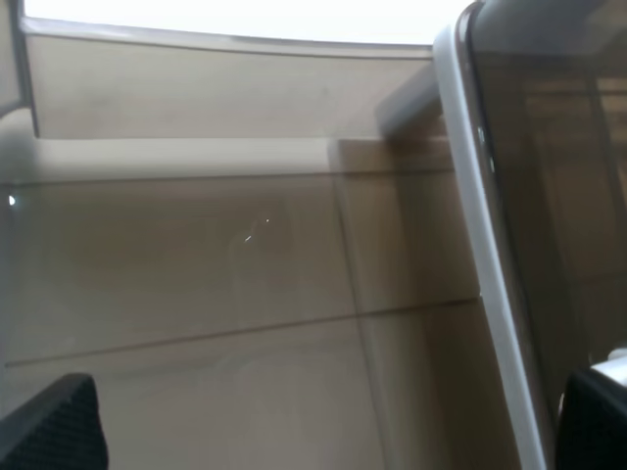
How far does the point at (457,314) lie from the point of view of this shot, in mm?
approx. 294 mm

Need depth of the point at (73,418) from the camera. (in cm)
approx. 10.3 cm

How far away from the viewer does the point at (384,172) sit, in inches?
approx. 11.4 in

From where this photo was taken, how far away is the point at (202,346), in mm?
approx. 246 mm

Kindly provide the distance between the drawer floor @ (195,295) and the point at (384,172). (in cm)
approx. 10.8 cm

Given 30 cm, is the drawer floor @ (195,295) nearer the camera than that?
yep

